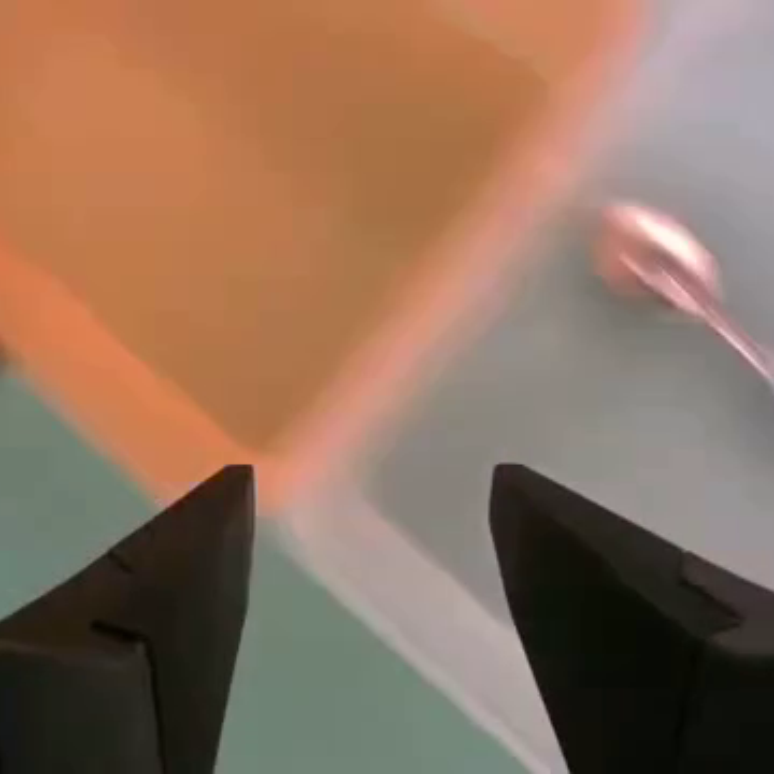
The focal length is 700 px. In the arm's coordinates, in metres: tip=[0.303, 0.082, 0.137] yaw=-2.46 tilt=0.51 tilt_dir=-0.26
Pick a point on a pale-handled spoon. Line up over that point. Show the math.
Pale-handled spoon: at (762, 362)
Spot straight below the gripper: (482, 459)
Offset right in the picture ≈ 0.086 m
Offset up in the picture ≈ 0.032 m
Picture right, in the arm's axes = (cos(yaw), sin(yaw)) = (cos(-2.46), sin(-2.46)) = (-0.777, -0.630)
Picture up, in the arm's axes = (-sin(yaw), cos(yaw)) = (0.630, -0.777)
Move = offset right × picture right + offset up × picture up = 0.086 × (-0.777, -0.630) + 0.032 × (0.630, -0.777) = (-0.047, -0.079) m
New position = tip + move = (0.303, 0.082) + (-0.047, -0.079) = (0.256, 0.003) m
Length of the move = √((-0.047)² + (-0.079)²) = 0.092 m
Lined up to begin with (within 0.02 m)? 0.092 ≥ 0.02, so no
